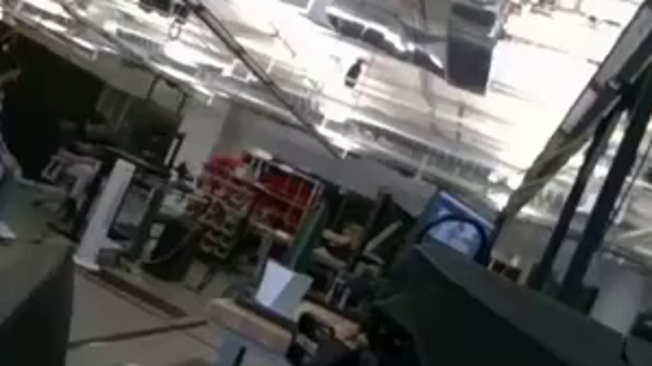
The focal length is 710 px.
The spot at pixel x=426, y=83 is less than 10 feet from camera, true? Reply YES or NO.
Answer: NO
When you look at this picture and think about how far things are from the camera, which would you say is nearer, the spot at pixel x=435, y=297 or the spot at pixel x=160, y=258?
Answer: the spot at pixel x=435, y=297
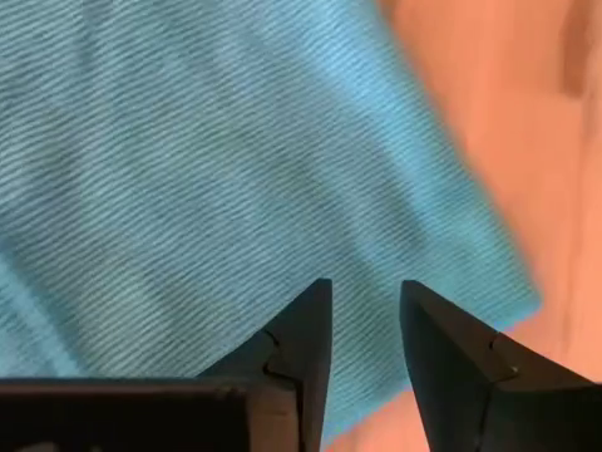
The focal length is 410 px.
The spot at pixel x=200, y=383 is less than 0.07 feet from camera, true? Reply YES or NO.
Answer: NO
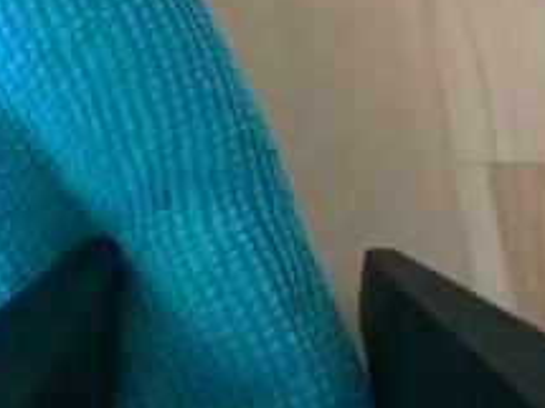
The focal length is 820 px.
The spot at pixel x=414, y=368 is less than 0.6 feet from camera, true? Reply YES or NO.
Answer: YES
